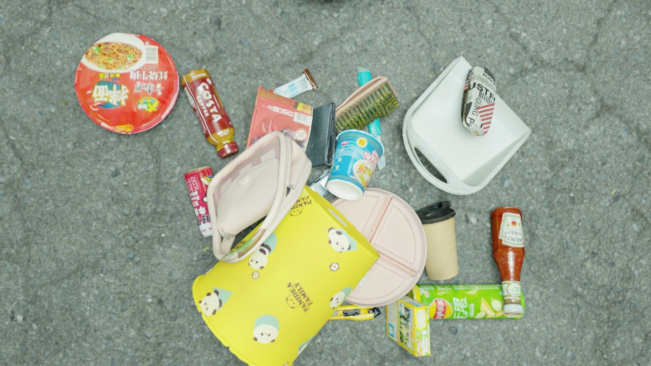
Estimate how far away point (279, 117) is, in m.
0.833
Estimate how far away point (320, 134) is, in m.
0.898
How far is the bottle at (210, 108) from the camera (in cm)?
91.6
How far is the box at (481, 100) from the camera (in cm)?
90.3
